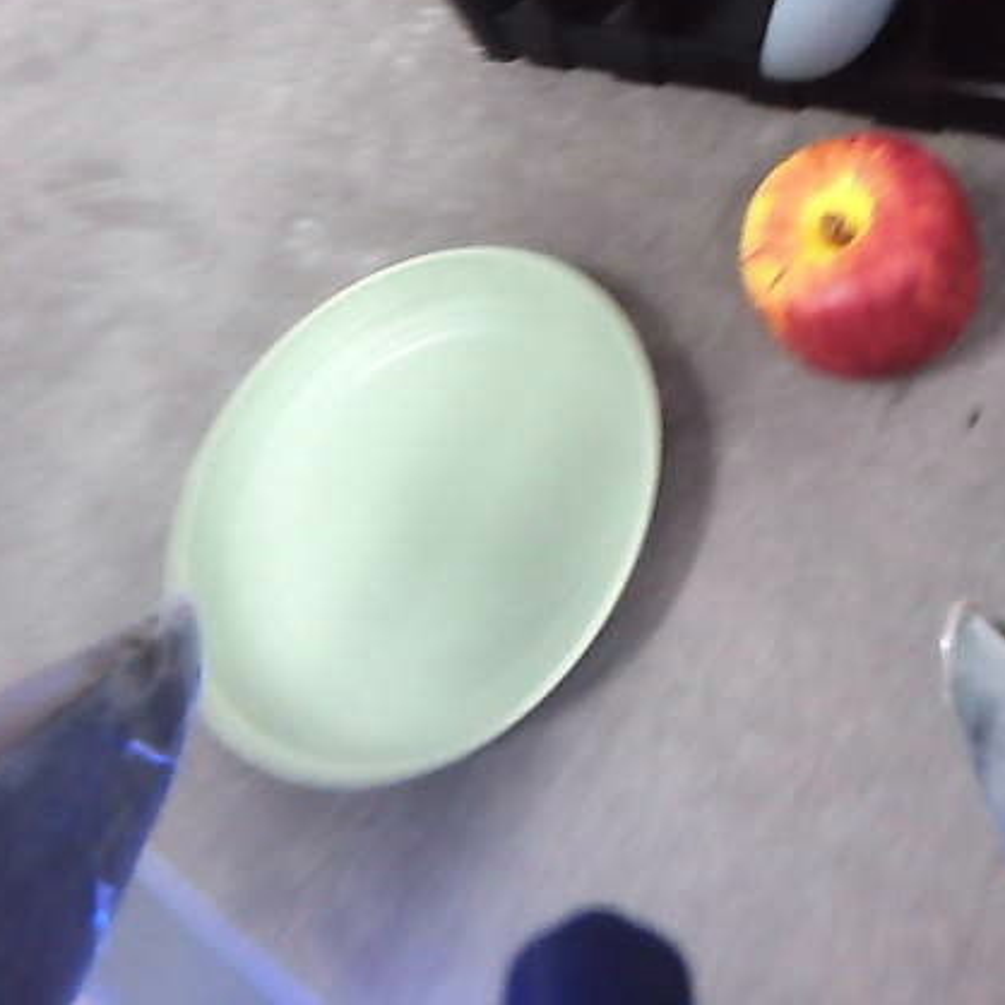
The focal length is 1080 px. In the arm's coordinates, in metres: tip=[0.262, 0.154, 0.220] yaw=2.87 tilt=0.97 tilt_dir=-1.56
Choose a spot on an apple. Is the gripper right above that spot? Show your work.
Apple: at (859, 246)
Going straight down, the gripper lands at: (852, 883)
Offset right in the picture ≈ 0.033 m
Offset up in the picture ≈ 0.159 m
Picture right, in the arm's axes = (cos(yaw), sin(yaw)) = (cos(2.87), sin(2.87)) = (-0.963, 0.268)
Picture up, in the arm's axes = (-sin(yaw), cos(yaw)) = (-0.268, -0.963)
Move = offset right * picture right + offset up * picture up = 0.033 * (-0.963, 0.268) + 0.159 * (-0.268, -0.963) = (-0.074, -0.144) m
Goal = tip + move = (0.262, 0.154) + (-0.074, -0.144) = (0.188, 0.010) m
Length of the move = sqrt((-0.074)^2 + (-0.144)^2) = 0.162 m
Lined up (within 0.02 m)? 0.162 >= 0.02, so no
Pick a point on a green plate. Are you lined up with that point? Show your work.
Green plate: at (414, 510)
Going straight down, the gripper lands at: (852, 883)
Offset right in the picture ≈ -0.148 m
Offset up in the picture ≈ 0.137 m
Picture right, in the arm's axes = (cos(yaw), sin(yaw)) = (cos(2.87), sin(2.87)) = (-0.963, 0.268)
Picture up, in the arm's axes = (-sin(yaw), cos(yaw)) = (-0.268, -0.963)
Move = offset right * picture right + offset up * picture up = -0.148 * (-0.963, 0.268) + 0.137 * (-0.268, -0.963) = (0.106, -0.172) m
Goal = tip + move = (0.262, 0.154) + (0.106, -0.172) = (0.368, -0.018) m
Length of the move = sqrt(0.106^2 + (-0.172)^2) = 0.202 m
Lined up (within 0.02 m)? 0.202 >= 0.02, so no
